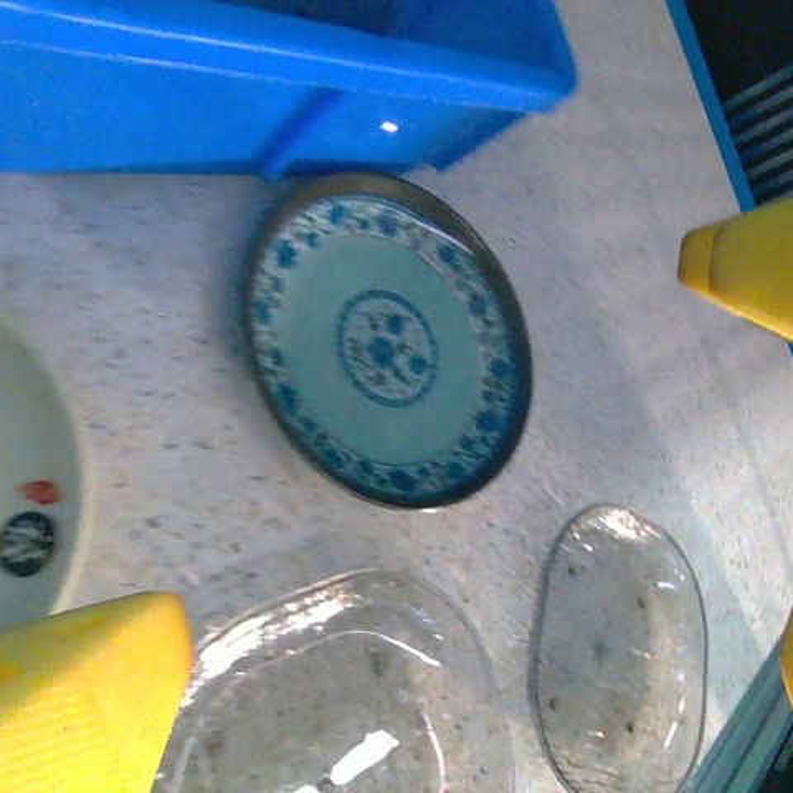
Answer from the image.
Operator: To get to the blue-patterned plate at pixel [385, 322], what vertical direction in the photo does the blue plastic bin at pixel [195, 86] need to move in?
A. down B. up
Robot: A
Operator: Which side of the image would the blue-patterned plate at pixel [385, 322] move toward on its way to the blue plastic bin at pixel [195, 86], the left or the right?
A. left B. right
Robot: A
Operator: With the blue-patterned plate at pixel [385, 322] as the destination, does the blue plastic bin at pixel [195, 86] travel closer to the camera or farther from the camera?
A. farther B. closer
Robot: A
